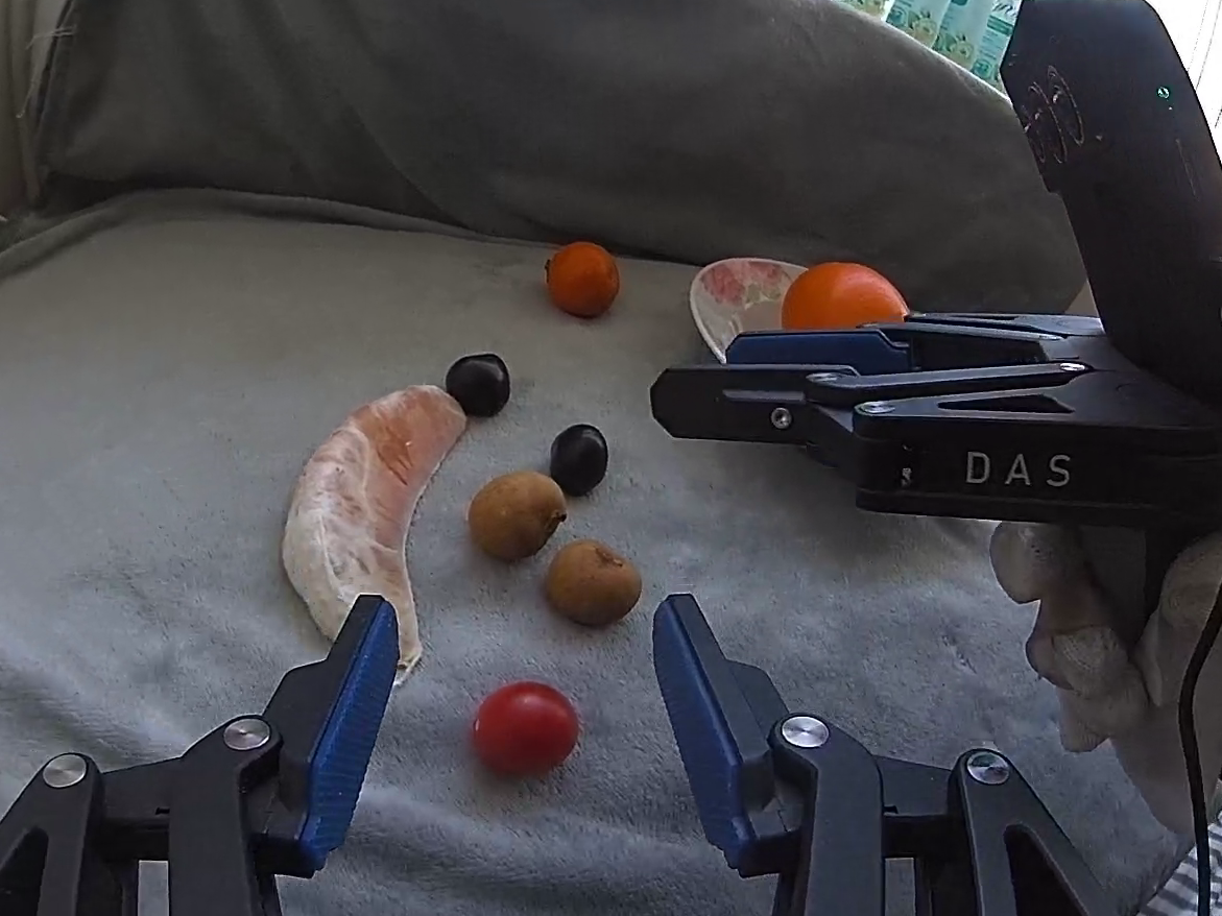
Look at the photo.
| the grey blanket near (37, 562) z distance from camera | 16 centimeters |
